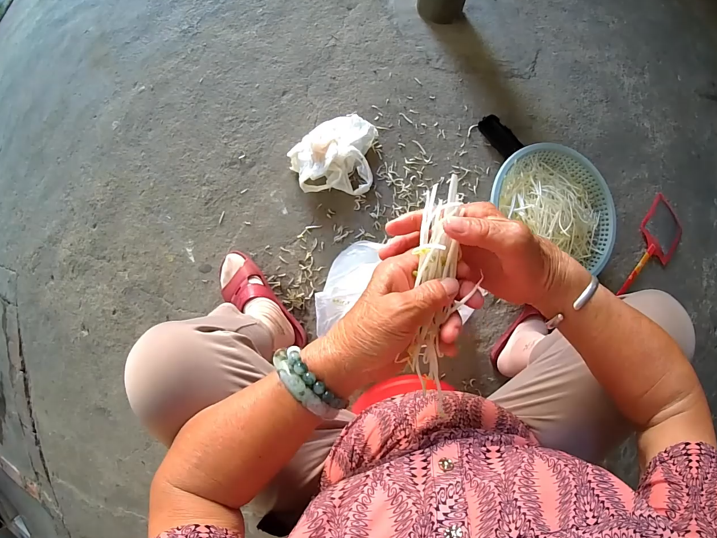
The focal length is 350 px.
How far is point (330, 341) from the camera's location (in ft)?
0.85

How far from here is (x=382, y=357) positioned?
249 mm

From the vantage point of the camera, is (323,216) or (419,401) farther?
(323,216)

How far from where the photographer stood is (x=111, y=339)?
0.79 m

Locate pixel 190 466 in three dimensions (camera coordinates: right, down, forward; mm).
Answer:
(-137, 155, 224)

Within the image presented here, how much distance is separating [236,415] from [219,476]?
2.19 inches

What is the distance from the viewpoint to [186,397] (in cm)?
26.7

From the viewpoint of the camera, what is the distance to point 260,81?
74.2cm

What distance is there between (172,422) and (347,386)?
16.9 cm

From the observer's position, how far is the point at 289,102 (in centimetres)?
73.2

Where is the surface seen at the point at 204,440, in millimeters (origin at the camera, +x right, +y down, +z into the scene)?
(-125, 135, 237)

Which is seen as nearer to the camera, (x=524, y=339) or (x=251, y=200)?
(x=524, y=339)

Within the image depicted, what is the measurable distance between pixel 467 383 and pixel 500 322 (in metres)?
0.15

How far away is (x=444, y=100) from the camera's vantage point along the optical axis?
0.71 m

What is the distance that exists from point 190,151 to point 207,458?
75.2cm

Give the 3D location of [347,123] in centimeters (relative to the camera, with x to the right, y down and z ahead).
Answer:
(-2.4, -30.7, 69.2)

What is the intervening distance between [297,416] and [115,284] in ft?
2.68

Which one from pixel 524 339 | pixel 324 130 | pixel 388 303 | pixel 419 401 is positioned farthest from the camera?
pixel 324 130

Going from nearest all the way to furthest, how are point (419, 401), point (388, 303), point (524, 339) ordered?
point (388, 303), point (419, 401), point (524, 339)

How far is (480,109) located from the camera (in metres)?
0.70

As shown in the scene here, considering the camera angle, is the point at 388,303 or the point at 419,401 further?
the point at 419,401

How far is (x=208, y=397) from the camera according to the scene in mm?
273

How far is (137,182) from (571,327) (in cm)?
96.7
